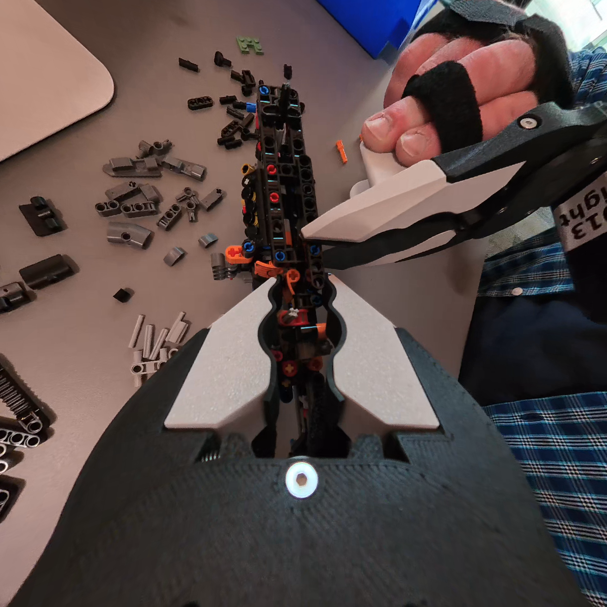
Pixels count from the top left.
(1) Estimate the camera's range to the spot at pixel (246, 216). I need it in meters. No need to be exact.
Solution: 0.16
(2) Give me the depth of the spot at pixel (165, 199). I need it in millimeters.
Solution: 210
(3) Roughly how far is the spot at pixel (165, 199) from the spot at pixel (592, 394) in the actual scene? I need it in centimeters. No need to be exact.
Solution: 37
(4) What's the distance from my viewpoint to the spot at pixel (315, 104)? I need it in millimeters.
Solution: 285
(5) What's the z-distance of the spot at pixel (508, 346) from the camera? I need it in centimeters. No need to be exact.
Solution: 27
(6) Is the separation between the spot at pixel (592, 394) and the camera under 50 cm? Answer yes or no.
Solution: Yes
